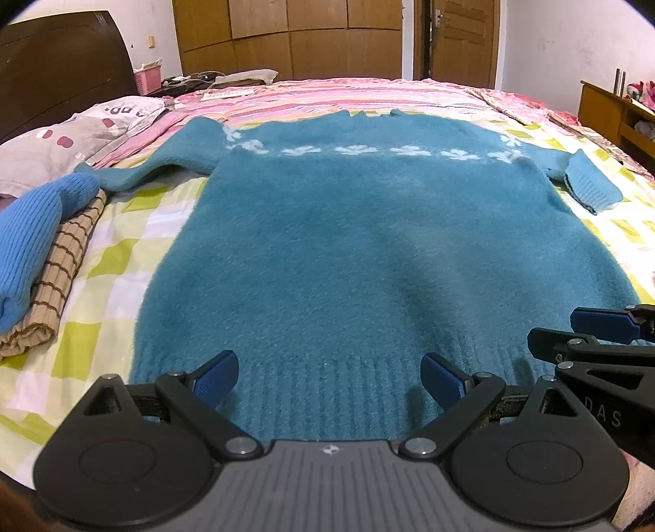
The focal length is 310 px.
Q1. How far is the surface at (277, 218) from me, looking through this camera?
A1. I'd say 27.2 centimeters.

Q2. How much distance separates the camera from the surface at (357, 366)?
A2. Approximately 17.5 centimeters.

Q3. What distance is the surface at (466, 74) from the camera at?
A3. 223.9 centimeters from the camera.

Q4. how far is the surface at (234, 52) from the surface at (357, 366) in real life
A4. That's roughly 244.2 centimeters.

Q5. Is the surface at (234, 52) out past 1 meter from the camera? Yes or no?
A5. yes

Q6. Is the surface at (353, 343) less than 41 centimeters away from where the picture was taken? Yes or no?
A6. yes

